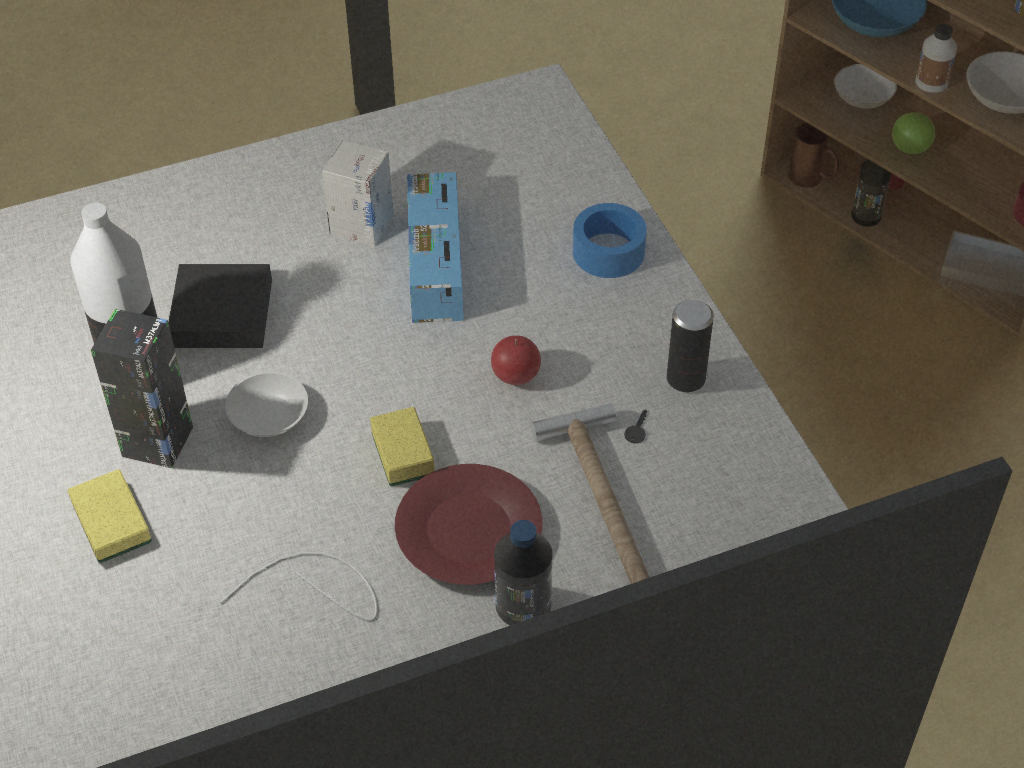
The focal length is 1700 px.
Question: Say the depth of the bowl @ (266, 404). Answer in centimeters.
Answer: approx. 227 centimetres

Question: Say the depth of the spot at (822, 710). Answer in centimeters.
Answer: approx. 202 centimetres

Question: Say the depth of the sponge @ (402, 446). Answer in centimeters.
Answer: approx. 219 centimetres

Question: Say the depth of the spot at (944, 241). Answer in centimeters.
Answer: approx. 337 centimetres

